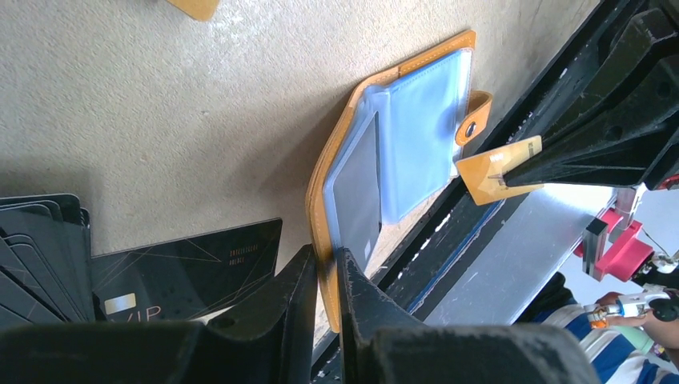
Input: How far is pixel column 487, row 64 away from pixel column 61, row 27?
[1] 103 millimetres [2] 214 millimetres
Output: 2
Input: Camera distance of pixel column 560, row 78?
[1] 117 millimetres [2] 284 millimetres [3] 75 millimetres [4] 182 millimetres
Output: 2
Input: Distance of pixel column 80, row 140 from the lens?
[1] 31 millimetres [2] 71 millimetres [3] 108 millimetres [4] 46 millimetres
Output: 3
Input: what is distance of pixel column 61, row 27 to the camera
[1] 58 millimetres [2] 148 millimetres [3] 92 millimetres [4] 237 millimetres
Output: 3
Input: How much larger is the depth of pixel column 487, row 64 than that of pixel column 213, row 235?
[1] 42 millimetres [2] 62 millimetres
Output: 2
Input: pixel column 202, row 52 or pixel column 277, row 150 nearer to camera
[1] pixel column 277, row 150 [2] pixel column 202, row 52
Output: 2
